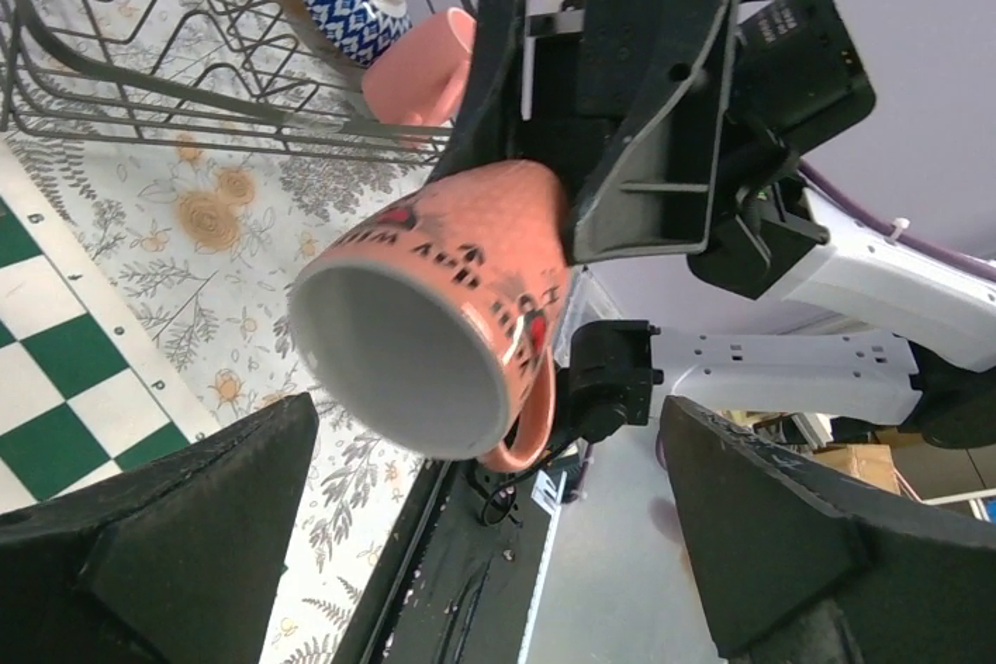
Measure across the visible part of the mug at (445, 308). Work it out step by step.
Actual size ≈ 7.0 cm
Endpoints: (291, 290), (554, 321)
Size in pixels = √((554 − 291)² + (321 − 290)²) = 265 px
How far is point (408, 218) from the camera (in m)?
0.156
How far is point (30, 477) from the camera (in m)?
0.282
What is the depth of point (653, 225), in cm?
22.8
